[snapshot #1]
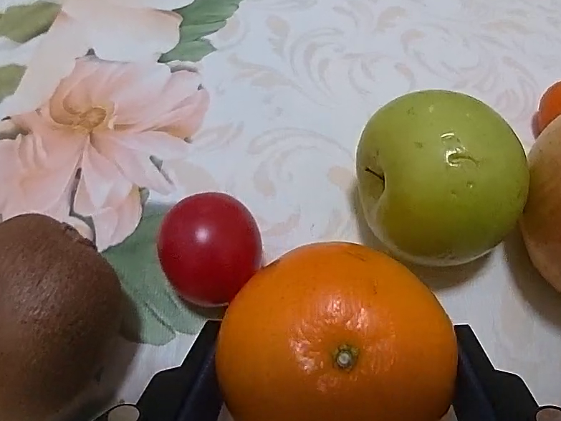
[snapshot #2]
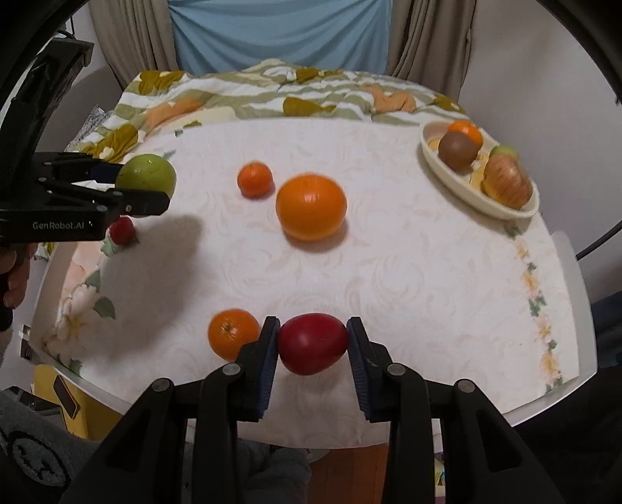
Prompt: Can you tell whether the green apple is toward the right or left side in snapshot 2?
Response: Left

